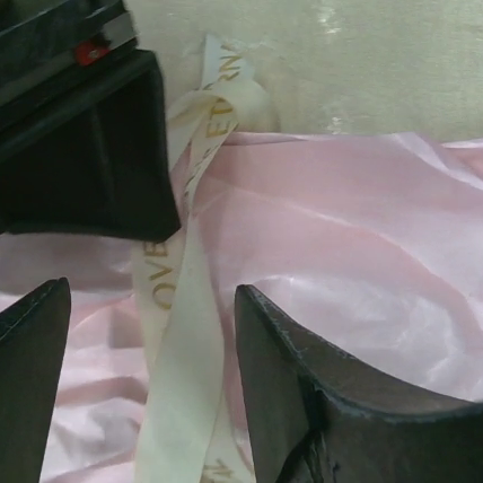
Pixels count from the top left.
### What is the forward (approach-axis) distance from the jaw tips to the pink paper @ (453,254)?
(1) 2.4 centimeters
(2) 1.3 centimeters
1

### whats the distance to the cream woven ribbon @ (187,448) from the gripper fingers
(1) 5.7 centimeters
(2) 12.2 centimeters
1

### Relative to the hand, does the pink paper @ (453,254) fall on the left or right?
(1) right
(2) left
1

